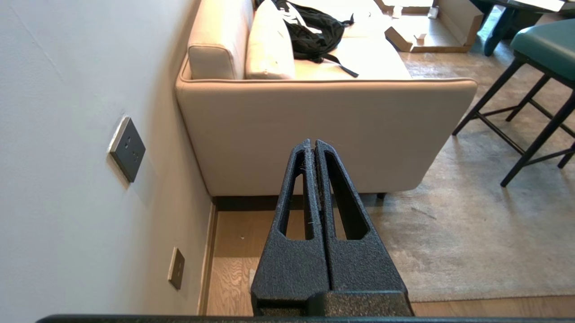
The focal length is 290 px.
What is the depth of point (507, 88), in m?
1.917
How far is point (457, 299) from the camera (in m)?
1.076
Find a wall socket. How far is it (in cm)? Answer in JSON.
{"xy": [176, 265], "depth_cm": 74.8}
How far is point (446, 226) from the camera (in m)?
1.261
